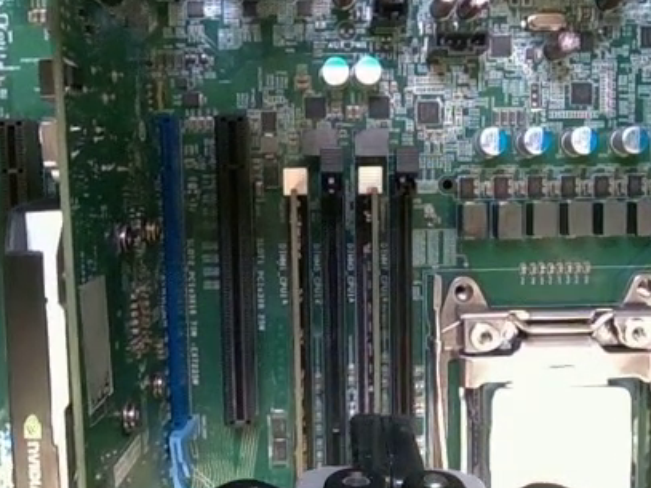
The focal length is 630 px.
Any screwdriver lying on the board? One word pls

No

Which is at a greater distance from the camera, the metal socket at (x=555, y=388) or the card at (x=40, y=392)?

the metal socket

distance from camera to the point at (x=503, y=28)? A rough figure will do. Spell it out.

eighteen centimetres

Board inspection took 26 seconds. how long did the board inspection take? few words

26 seconds

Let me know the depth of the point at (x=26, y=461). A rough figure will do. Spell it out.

twelve centimetres

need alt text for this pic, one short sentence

A green computer motherboard seen from above, with memory slots, expansion slots and a CPU socket.

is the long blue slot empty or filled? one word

Empty

